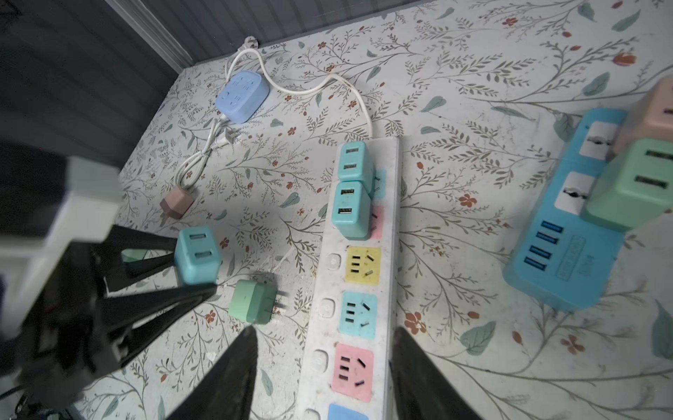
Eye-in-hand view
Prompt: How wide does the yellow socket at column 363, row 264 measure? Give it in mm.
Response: That'd be about 33 millimetres.

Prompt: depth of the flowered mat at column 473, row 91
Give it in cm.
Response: Approximately 29.0 centimetres.

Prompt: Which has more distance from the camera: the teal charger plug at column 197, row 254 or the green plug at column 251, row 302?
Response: The green plug sits farther back.

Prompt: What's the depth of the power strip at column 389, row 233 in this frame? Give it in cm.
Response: Roughly 23.3 centimetres.

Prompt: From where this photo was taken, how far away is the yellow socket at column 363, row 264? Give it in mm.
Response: Depth: 231 millimetres.

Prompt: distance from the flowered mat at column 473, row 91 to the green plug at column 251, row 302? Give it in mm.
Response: ~357 millimetres

